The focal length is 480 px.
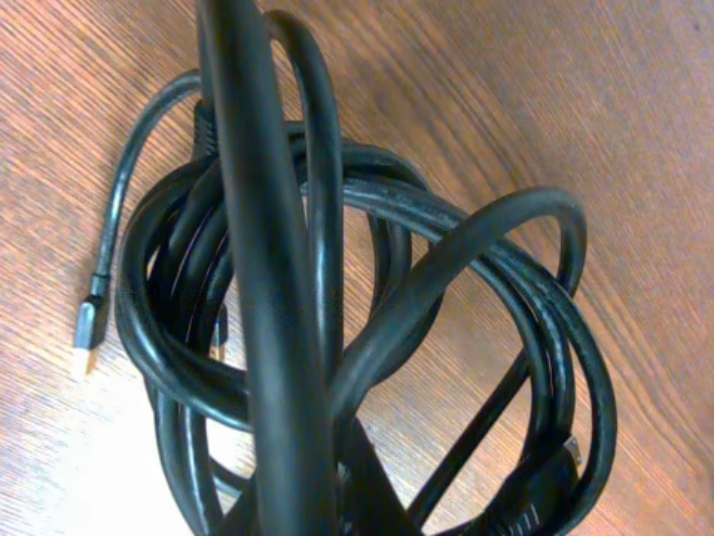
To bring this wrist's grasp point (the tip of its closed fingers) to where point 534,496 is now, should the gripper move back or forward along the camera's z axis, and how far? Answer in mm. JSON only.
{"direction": "forward", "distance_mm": 32}

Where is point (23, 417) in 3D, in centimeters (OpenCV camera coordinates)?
(-13.6, 6.1, 18.8)

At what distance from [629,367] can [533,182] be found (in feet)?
0.519

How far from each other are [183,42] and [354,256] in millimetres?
112

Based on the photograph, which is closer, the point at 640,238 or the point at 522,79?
the point at 522,79

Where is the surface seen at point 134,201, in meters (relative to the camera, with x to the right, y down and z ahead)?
(-0.086, -0.026, 0.181)

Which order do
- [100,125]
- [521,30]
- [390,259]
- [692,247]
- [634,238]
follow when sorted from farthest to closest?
[692,247], [634,238], [521,30], [100,125], [390,259]

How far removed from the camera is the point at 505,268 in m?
0.126

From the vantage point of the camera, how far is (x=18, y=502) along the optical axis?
19.7 centimetres

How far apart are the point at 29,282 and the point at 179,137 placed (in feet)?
0.259

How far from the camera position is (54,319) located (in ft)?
0.598

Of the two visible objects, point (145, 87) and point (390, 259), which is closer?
point (390, 259)

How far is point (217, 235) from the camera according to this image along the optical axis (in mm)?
113

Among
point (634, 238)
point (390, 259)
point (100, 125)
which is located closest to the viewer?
point (390, 259)

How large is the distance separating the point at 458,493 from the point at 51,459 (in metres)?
0.225

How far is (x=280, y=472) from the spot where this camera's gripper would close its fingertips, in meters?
0.043

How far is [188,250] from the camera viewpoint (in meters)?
0.114

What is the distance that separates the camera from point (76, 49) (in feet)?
0.526

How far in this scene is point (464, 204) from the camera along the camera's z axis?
23.9 centimetres

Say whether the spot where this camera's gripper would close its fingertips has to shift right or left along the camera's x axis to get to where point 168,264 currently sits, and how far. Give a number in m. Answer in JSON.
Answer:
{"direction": "left", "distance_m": 0.039}

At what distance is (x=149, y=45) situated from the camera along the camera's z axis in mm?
169

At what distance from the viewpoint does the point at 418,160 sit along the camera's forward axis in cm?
22.3

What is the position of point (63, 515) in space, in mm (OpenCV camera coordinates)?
(-131, 111, 206)

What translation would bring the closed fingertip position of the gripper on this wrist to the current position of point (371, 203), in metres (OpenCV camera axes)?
(0.010, -0.051, 0.031)

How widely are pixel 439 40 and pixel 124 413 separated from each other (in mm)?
211

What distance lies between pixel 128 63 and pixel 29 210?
6.5cm

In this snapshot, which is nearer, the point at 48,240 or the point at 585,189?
the point at 48,240
